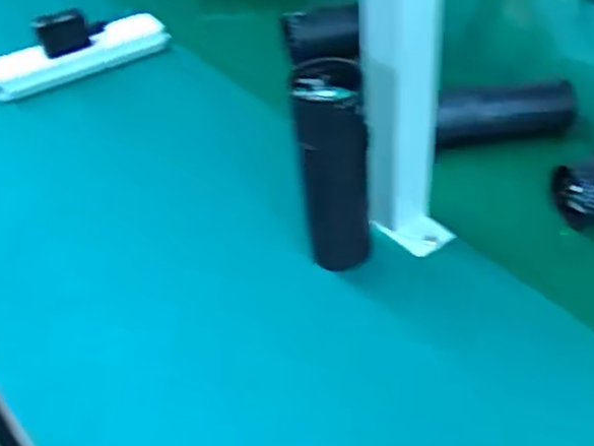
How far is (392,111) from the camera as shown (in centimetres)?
49.3

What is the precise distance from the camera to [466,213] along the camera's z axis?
584 mm

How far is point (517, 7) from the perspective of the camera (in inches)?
53.52

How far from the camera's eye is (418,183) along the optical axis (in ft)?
1.812

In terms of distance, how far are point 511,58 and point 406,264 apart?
1.025m

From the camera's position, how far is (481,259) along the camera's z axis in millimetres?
557

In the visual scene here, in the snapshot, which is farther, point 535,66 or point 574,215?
point 535,66

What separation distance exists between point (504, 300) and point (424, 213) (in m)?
0.098

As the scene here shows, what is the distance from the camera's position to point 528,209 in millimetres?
590

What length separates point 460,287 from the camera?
21.78 inches

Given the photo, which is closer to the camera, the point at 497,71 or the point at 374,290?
the point at 374,290

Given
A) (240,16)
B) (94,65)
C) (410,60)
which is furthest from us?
(240,16)

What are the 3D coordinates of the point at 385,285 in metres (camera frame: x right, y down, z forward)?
(0.073, 0.052, 0.558)

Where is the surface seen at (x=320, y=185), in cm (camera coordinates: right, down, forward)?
(1.7, -2.7, 49.7)

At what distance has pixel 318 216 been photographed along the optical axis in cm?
51.5

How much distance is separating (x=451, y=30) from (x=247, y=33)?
1.828ft

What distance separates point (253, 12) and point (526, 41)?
68.8cm

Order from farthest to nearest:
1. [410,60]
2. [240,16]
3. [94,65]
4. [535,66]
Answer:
1. [535,66]
2. [240,16]
3. [94,65]
4. [410,60]

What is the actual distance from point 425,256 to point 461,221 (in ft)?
0.169

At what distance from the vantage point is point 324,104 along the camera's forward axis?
17.96 inches

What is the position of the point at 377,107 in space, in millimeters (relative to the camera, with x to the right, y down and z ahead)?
(59, -84, 494)

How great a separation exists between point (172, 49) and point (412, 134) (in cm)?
42.5

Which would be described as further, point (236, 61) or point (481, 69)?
point (481, 69)
